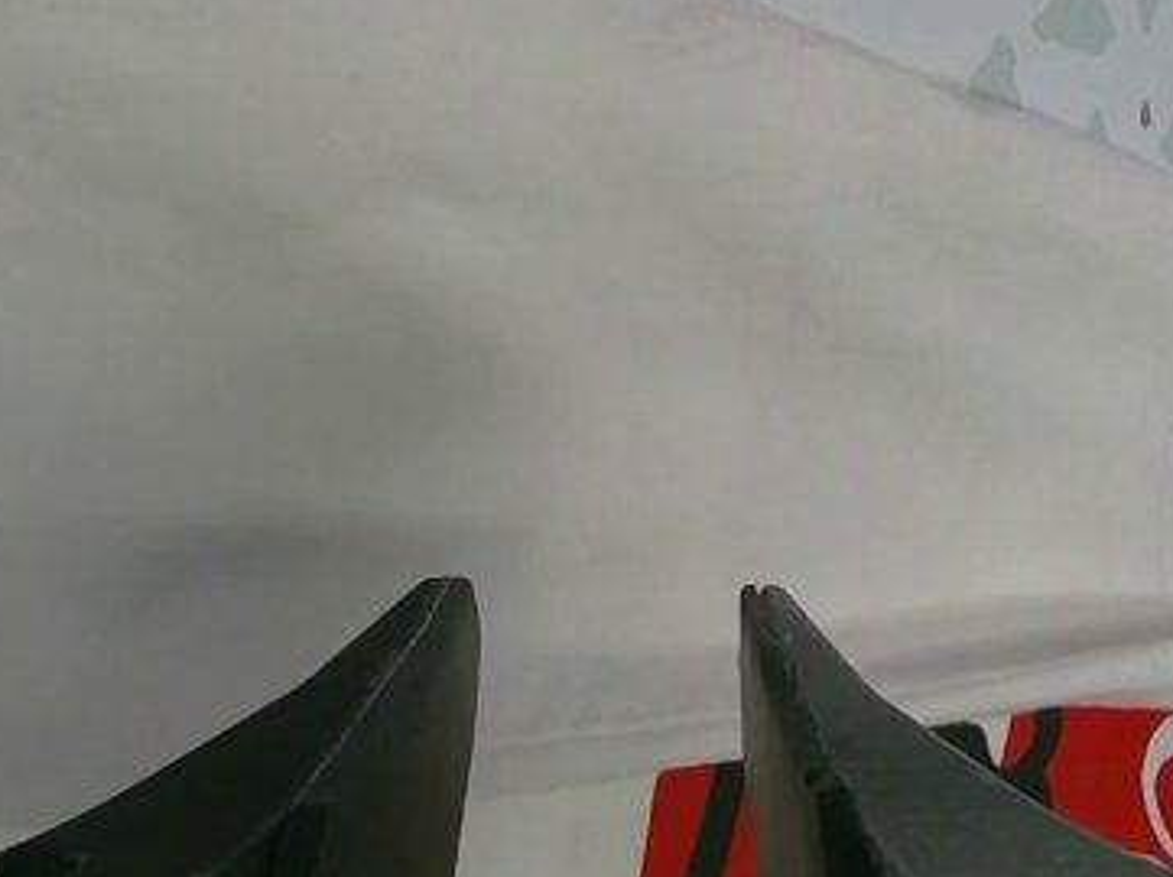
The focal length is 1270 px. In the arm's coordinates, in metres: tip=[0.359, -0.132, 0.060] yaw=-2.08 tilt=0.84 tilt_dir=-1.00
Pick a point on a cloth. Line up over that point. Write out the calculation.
Cloth: at (173, 228)
Where the gripper would land: (461, 525)
Gap right in the image ≈ -0.040 m
Gap up in the image ≈ 0.044 m
Image right, in the arm's axes = (cos(yaw), sin(yaw)) = (cos(-2.08), sin(-2.08)) = (-0.487, -0.873)
Image up, in the arm's axes = (-sin(yaw), cos(yaw)) = (0.873, -0.487)
Move = gap right · image right + gap up · image up = -0.040 · (-0.487, -0.873) + 0.044 · (0.873, -0.487) = (0.058, 0.013) m
Target = tip + move = (0.359, -0.132) + (0.058, 0.013) = (0.417, -0.119) m
Length of the move = √(0.058² + 0.013²) = 0.059 m
Lined up already (within 0.02 m)? 0.059 ≥ 0.02, so no
